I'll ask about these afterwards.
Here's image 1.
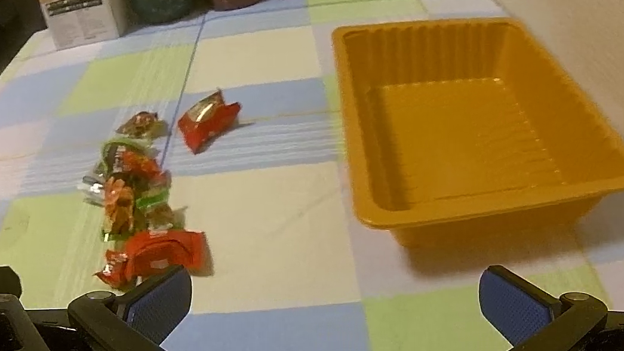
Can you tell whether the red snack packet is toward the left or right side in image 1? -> Left.
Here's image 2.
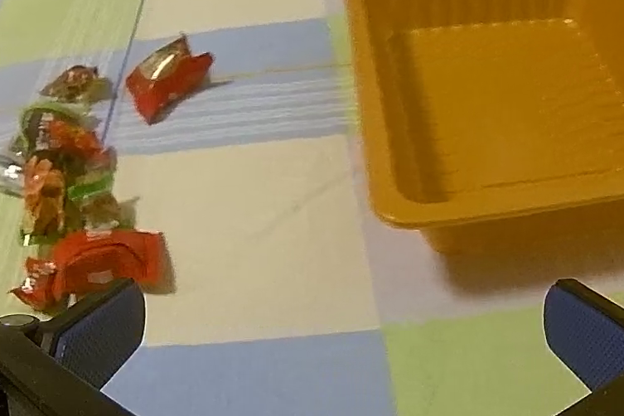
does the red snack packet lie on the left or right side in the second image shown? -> Left.
